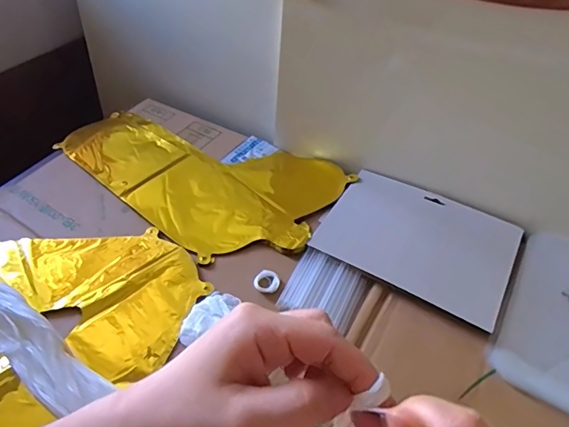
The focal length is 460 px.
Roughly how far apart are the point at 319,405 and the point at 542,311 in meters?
0.395

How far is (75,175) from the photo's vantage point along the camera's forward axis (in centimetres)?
59.1

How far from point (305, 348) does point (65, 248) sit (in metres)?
0.395

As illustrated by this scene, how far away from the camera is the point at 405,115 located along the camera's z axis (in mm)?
688

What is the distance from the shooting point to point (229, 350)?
0.205 metres

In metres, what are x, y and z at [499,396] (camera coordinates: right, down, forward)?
(0.185, 0.161, 0.451)

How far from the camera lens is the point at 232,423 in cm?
19.4

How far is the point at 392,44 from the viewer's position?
65.8 cm

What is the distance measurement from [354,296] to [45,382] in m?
0.315

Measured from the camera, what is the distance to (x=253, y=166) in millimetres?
651

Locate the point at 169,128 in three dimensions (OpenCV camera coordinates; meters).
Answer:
(-0.189, -0.139, 0.721)

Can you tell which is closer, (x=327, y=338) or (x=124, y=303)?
(x=327, y=338)

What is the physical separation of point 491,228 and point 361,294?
0.629ft

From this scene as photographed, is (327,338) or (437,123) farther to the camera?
(437,123)

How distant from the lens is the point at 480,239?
58.3 centimetres

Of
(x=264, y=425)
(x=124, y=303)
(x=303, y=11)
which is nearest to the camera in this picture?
(x=264, y=425)

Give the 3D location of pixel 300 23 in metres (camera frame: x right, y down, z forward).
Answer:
(0.017, -0.242, 0.578)

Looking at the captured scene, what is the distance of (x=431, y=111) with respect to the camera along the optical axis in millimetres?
711

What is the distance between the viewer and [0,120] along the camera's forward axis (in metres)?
0.915

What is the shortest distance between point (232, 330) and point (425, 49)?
0.583 m

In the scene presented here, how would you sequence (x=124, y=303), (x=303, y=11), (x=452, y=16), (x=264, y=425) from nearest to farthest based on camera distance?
(x=264, y=425), (x=124, y=303), (x=303, y=11), (x=452, y=16)

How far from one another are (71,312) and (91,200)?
0.163 metres

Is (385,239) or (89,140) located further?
(89,140)
